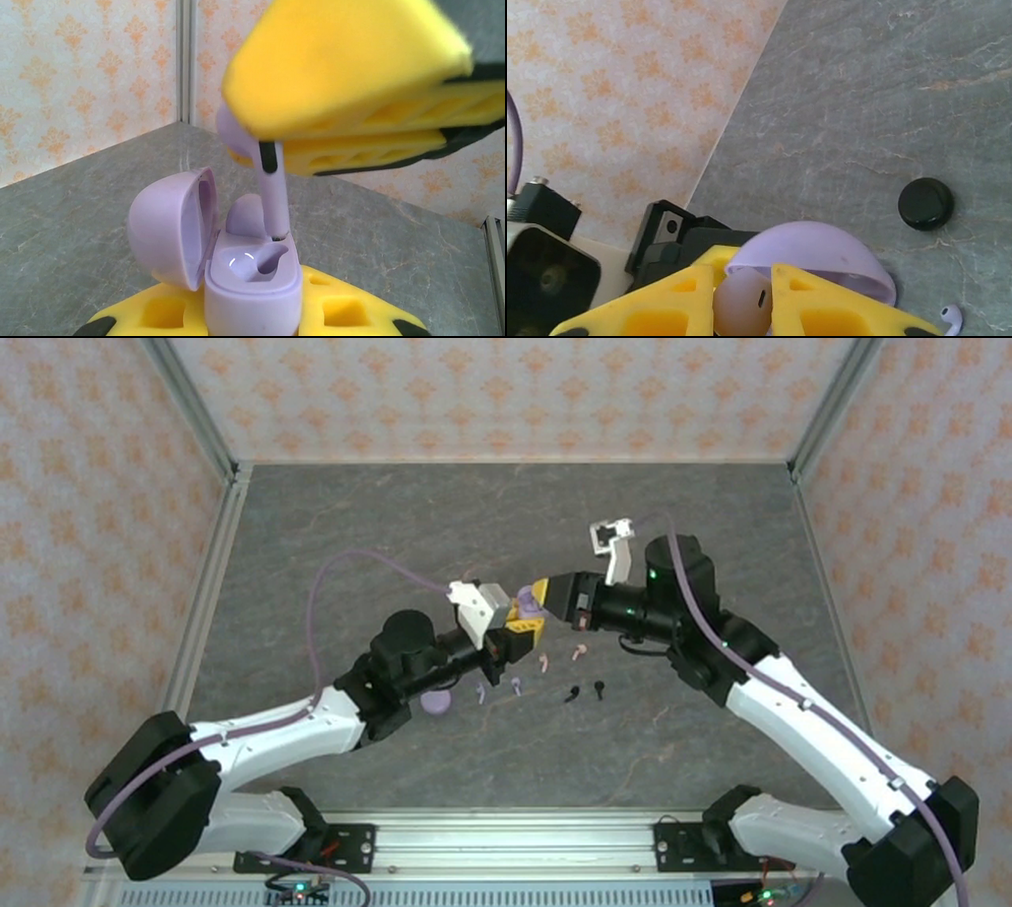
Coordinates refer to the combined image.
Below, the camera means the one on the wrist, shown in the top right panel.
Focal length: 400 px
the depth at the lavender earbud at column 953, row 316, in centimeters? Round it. ~31 cm.
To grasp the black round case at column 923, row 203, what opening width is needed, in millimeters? ~47 mm.
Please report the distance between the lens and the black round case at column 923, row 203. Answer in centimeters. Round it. ~35 cm.
